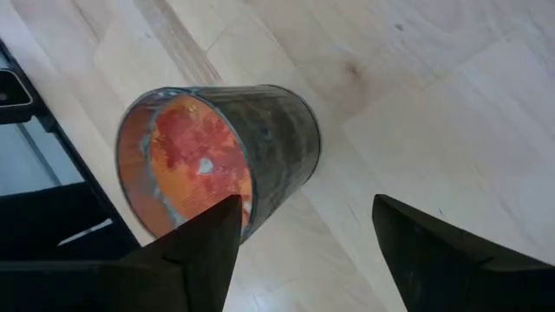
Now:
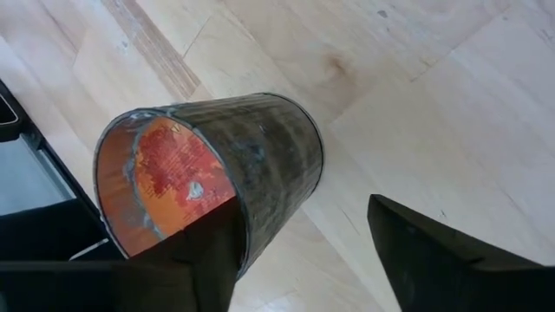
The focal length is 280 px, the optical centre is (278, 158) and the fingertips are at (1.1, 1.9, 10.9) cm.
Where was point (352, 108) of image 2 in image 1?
[364, 110]
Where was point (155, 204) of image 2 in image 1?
[166, 177]
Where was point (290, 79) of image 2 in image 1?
[307, 80]
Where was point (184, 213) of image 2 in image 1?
[193, 187]
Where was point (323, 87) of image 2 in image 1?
[339, 89]
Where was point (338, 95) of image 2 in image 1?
[352, 98]
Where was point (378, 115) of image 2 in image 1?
[387, 118]
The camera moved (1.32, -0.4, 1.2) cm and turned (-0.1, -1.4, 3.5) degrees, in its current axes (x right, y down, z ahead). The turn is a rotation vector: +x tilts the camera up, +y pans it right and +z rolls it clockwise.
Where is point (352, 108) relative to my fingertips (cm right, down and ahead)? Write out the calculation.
Same point in image 1: (364, 110)
Lens distortion: small
With the camera's turn undone = (364, 110) rotated by (0.1, 1.4, -3.5) degrees = (368, 104)
Parallax in x = 368 - 352 = 16 px
Pixels from centre = 368 - 278 = 90 px
Depth = (focal length * move right - pixels from centre * move ahead) / parallax = (280 * 1.32 - 90 * 1.2) / 16 = (369.6 - 108) / 16 = 261.6 / 16 = 16.4 cm
Right of the camera = (x - centre x) * depth / focal length = (352 - 278) * 16.4 / 280 = 4.3 cm
Down from the camera = (y - centre y) * depth / focal length = (108 - 158) * 16.4 / 280 = -2.9 cm
Offset = (right, down, depth) - fingertips = (4.3, -2.9, 16.4) - (1.1, 1.9, 10.9) = (3.2, -4.8, 5.5) cm
Between the fingers? no
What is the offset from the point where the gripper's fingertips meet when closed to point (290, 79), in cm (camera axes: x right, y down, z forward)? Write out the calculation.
Same point in image 1: (307, 80)
Lens distortion: small
With the camera's turn undone = (307, 80) rotated by (0.1, 1.4, -3.5) degrees = (309, 77)
Parallax in x = 309 - 290 = 19 px
Pixels from centre = 309 - 278 = 31 px
Depth = (focal length * move right - pixels from centre * move ahead) / parallax = (280 * 1.32 - 31 * 1.2) / 19 = (369.6 - 37.2) / 19 = 332.4 / 19 = 17.5 cm
Right of the camera = (x - centre x) * depth / focal length = (290 - 278) * 17.5 / 280 = 0.8 cm
Down from the camera = (y - centre y) * depth / focal length = (79 - 158) * 17.5 / 280 = -4.9 cm
Offset = (right, down, depth) - fingertips = (0.8, -4.9, 17.5) - (1.1, 1.9, 10.9) = (-0.3, -6.8, 6.6) cm
Between the fingers? no
